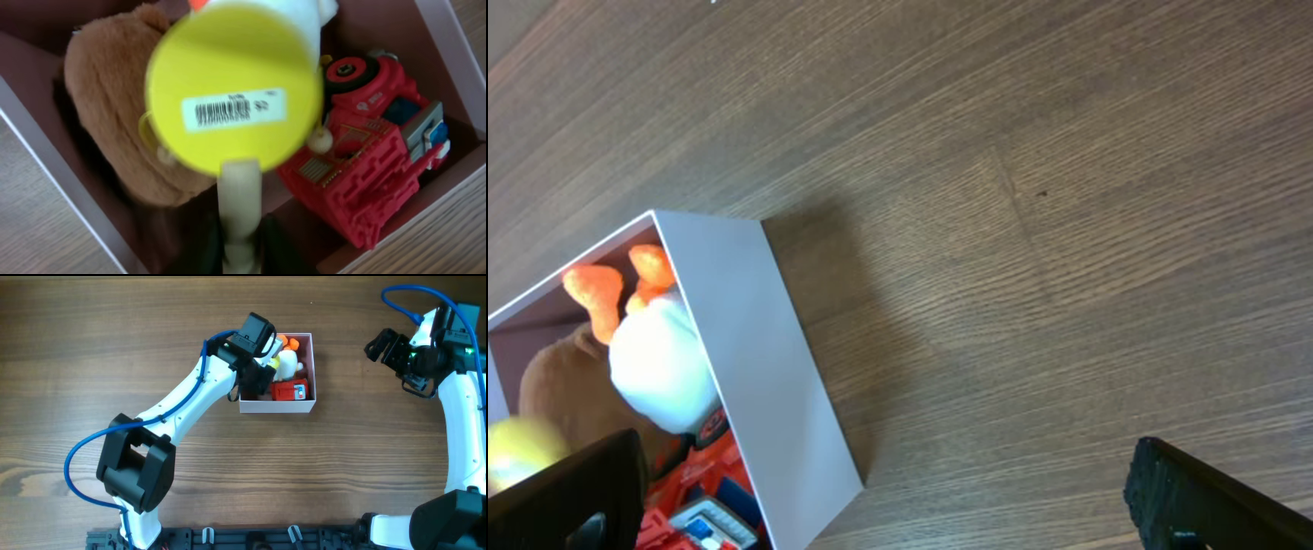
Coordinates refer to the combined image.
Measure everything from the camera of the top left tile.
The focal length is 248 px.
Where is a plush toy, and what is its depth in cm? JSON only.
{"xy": [106, 114], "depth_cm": 10.2}
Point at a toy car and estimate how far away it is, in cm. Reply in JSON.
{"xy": [364, 175], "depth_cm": 11.5}
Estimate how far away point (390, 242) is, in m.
0.226
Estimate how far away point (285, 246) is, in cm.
6.8
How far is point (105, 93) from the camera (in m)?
0.103
